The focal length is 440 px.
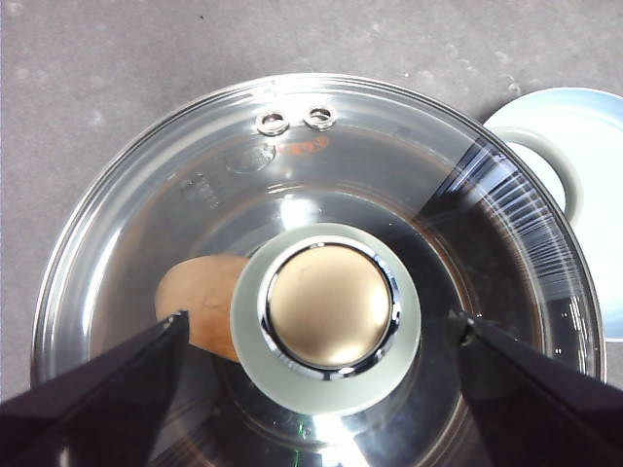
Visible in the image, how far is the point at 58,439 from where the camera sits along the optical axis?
0.249ft

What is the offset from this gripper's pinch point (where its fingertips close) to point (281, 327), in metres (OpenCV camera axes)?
(-0.011, 0.002, 0.004)

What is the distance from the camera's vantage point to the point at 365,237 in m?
0.153

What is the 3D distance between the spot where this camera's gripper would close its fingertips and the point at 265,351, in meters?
0.021

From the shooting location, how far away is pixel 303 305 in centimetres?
13.8

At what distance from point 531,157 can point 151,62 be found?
315mm

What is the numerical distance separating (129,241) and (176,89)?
21.0 centimetres

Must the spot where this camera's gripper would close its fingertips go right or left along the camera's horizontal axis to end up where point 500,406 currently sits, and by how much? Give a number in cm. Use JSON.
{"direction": "right", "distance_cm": 4.2}

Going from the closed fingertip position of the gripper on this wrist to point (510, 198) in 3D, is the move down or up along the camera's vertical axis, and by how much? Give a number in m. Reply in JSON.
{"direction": "up", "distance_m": 0.044}

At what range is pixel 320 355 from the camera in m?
0.134

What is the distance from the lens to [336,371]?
5.28 inches

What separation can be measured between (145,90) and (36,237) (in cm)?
14.7

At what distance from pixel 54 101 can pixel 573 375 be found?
418 millimetres

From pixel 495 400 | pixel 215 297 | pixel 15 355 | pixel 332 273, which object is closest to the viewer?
pixel 495 400

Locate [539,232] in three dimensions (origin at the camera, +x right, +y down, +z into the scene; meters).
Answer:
(0.102, -0.001, 0.206)

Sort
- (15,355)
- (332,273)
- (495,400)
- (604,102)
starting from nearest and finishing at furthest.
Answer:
(495,400), (332,273), (15,355), (604,102)

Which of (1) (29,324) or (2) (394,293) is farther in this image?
(1) (29,324)

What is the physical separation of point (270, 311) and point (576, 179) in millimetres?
191

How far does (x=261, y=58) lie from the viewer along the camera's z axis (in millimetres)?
389

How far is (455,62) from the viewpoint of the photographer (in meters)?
0.393

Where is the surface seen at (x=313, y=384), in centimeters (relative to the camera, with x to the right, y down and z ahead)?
(-0.1, 4.6, 13.6)

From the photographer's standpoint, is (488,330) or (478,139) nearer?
(488,330)

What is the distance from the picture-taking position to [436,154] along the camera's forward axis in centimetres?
22.8

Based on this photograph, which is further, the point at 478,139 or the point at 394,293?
the point at 478,139

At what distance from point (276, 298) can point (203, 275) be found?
0.086m

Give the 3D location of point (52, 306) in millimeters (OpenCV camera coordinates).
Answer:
(-117, 32, 195)

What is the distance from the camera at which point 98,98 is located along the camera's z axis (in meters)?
0.374
